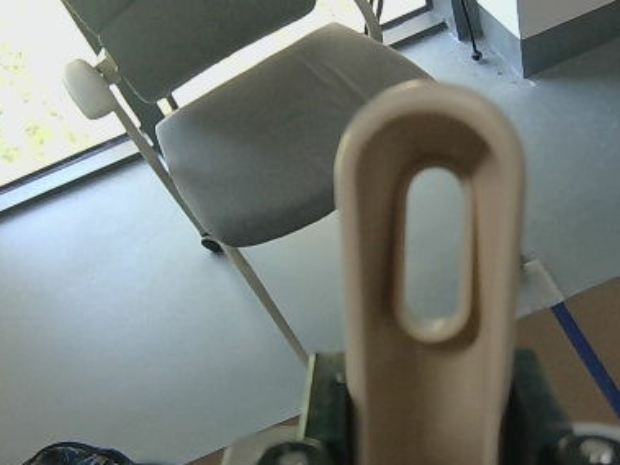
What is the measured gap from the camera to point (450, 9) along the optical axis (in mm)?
2121

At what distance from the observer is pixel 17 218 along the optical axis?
2081mm

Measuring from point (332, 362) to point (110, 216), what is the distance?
1.88m

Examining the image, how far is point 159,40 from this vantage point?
1.25 meters

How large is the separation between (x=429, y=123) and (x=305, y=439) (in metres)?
0.06

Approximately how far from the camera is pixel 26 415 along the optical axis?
1.64m

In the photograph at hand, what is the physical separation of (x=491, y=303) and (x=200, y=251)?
1680 mm

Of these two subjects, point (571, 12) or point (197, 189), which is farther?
point (571, 12)

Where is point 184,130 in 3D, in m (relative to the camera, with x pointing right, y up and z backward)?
(-0.227, 0.186, -1.405)

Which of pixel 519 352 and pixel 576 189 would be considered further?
pixel 576 189

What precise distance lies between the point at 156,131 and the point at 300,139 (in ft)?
1.21

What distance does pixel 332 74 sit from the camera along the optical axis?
4.510ft

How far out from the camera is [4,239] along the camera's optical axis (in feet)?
6.69

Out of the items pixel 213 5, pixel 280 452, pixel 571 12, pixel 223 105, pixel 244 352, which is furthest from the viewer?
pixel 571 12

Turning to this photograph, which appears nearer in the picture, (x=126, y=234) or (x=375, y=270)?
(x=375, y=270)

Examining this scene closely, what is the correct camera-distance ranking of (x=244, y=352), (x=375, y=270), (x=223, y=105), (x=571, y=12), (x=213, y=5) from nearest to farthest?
(x=375, y=270) → (x=213, y=5) → (x=223, y=105) → (x=244, y=352) → (x=571, y=12)

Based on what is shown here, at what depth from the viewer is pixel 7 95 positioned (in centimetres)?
206.6

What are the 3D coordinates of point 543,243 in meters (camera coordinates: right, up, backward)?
(0.470, -0.022, -1.510)

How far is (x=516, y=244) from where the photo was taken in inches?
4.95

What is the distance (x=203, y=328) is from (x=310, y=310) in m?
0.23

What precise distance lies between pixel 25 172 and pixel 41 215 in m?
0.25

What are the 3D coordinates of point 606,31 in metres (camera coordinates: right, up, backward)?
(0.746, 0.506, -1.863)

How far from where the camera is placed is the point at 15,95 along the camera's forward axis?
207.2 cm
